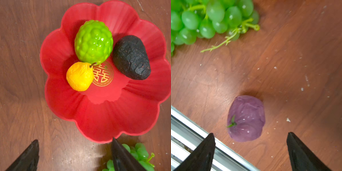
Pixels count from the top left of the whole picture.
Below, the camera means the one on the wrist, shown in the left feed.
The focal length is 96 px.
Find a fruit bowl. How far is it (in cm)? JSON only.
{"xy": [111, 118], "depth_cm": 19.4}
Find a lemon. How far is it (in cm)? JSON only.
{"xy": [79, 76], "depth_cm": 17.1}
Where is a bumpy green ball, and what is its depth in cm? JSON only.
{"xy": [93, 42], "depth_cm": 16.4}
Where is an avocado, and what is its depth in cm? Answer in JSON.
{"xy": [131, 57], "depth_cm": 17.9}
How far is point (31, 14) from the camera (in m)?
0.223
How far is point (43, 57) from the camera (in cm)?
16.9
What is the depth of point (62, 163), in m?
0.201
